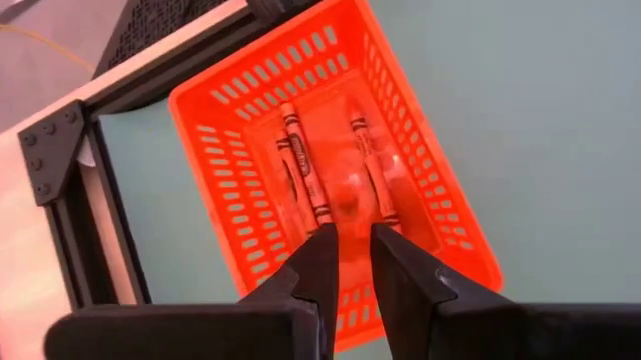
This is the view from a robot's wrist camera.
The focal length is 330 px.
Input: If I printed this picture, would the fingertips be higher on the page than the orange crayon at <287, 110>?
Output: no
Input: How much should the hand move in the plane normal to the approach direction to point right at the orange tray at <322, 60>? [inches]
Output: left by 0.5 / up by 2.3
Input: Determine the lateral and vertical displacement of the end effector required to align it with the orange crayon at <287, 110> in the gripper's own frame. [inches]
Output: left by 1.4 / up by 1.0
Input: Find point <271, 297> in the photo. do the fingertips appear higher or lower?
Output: higher
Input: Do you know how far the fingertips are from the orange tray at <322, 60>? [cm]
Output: 14.6
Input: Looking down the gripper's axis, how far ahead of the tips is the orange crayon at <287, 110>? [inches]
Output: 5.5
